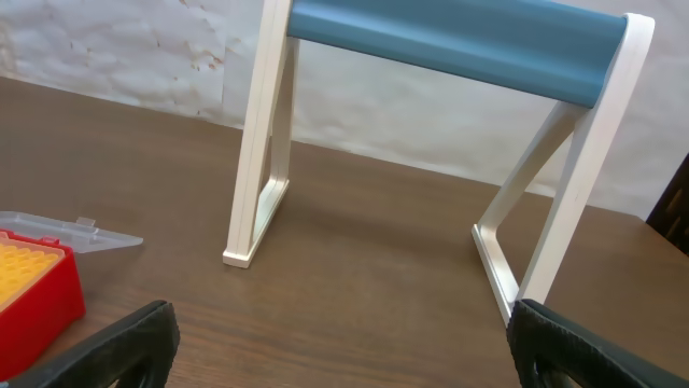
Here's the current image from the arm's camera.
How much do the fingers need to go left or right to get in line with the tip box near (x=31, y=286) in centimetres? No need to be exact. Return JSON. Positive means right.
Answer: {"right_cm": -19}
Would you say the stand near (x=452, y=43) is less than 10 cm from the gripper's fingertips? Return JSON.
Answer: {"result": false}
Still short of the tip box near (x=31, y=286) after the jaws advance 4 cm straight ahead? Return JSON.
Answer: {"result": true}
